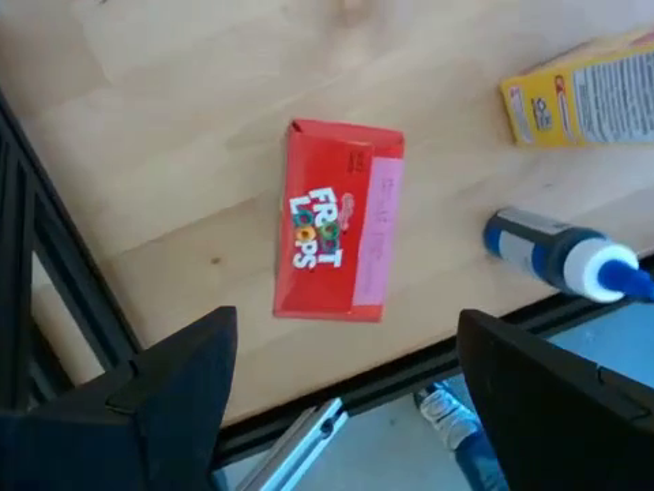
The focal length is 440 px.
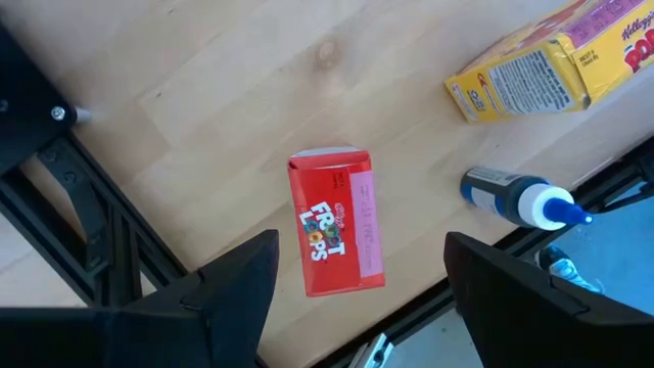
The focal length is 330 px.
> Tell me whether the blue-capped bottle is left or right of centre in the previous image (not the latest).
Right
